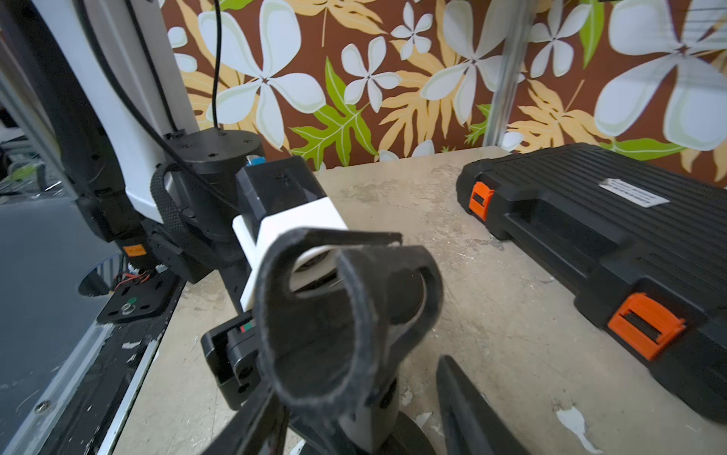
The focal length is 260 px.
Does the black tool case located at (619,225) lie closer than 21 centimeters to the tips of the claw?
1: No 2: Yes
1
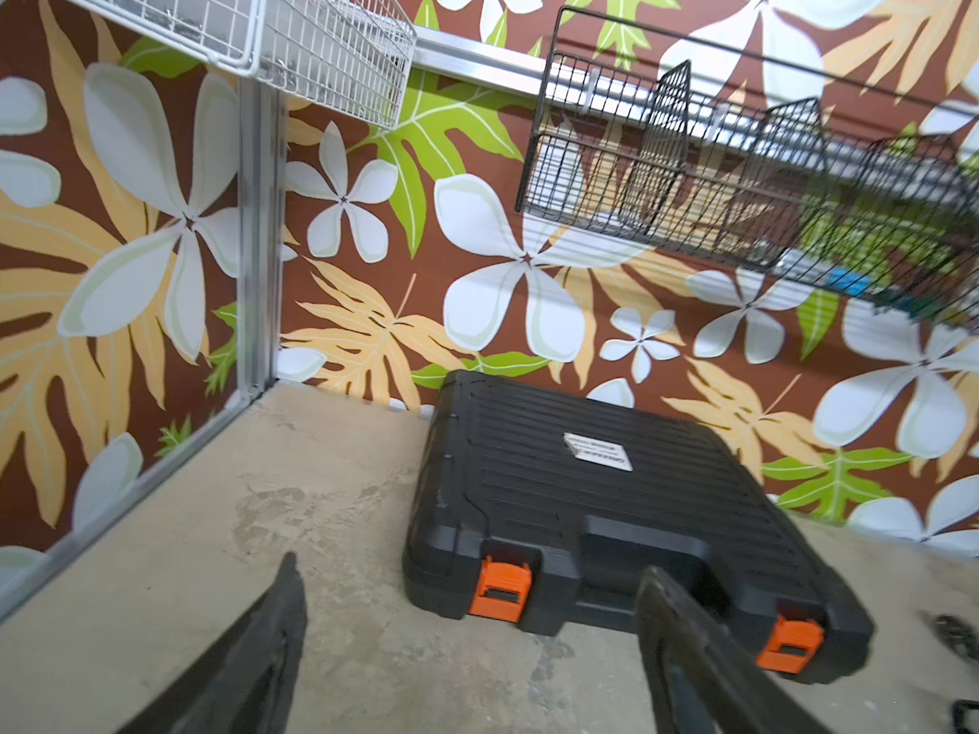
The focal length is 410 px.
Does the small black box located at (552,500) lie closer than 40 centimeters to the tips of the claw?
1: No 2: Yes
2
